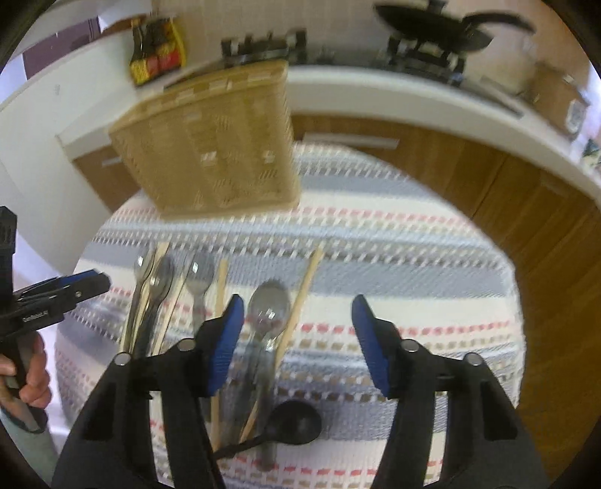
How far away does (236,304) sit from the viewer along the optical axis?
11.1 centimetres

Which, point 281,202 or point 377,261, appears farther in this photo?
point 281,202

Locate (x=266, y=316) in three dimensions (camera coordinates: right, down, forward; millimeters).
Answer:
(-28, 62, 192)

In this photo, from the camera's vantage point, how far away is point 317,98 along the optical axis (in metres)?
0.26

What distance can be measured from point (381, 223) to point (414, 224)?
0.130 ft

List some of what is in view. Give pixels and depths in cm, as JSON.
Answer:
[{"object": "black plastic ladle", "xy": [293, 423], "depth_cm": 12.7}, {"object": "chopstick", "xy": [300, 296], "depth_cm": 19.9}, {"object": "steel spoon", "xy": [269, 312], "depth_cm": 19.3}]

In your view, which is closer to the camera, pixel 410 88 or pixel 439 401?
pixel 439 401

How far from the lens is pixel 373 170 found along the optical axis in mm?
279

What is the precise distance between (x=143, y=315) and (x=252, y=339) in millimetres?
127

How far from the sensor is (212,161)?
0.19 meters

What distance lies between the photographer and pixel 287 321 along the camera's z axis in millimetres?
188

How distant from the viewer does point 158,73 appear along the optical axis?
50.2 cm

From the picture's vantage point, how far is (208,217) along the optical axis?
0.26 m

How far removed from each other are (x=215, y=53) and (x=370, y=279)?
3.048 feet

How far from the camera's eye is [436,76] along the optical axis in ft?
0.97

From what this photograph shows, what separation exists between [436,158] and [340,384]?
359 mm

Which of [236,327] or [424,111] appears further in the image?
[424,111]

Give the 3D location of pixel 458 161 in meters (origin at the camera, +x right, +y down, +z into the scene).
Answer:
(0.273, -0.143, 0.310)
